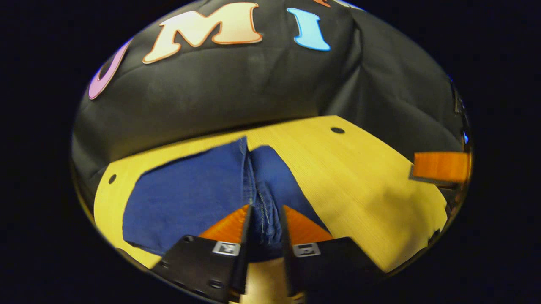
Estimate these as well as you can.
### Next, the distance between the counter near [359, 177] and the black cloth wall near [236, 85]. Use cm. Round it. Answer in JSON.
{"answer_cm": 38}

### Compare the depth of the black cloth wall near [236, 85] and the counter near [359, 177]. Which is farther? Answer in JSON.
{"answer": "black cloth wall"}

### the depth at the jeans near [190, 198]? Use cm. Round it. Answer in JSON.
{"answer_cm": 17}

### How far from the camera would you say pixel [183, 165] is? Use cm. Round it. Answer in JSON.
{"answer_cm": 22}

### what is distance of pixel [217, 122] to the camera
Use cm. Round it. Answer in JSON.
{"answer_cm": 36}

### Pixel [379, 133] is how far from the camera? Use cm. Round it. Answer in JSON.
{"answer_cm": 44}

